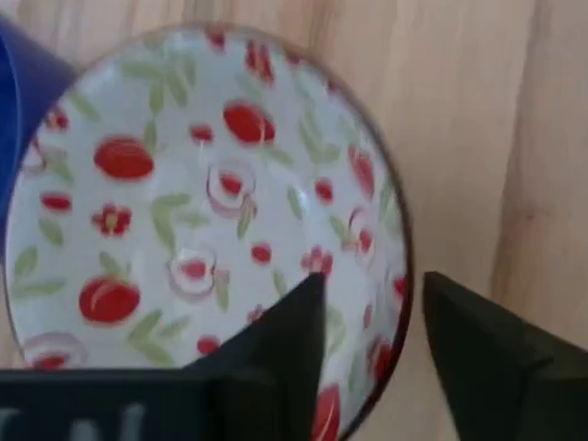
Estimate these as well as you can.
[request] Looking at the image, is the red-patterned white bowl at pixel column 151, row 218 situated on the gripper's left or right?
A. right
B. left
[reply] B.
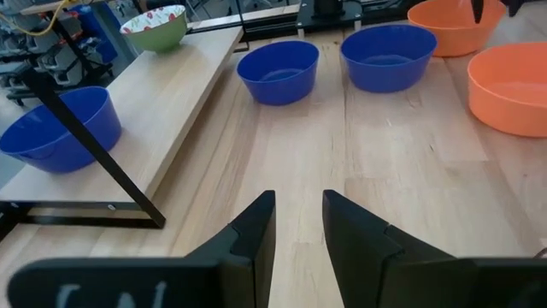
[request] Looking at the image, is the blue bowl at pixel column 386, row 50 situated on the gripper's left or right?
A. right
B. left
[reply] A.
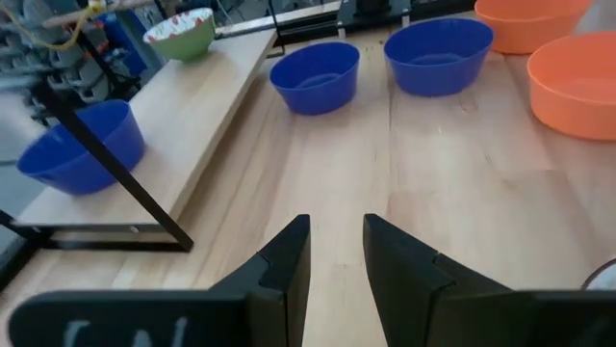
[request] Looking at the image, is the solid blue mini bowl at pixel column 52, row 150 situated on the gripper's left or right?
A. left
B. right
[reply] A.
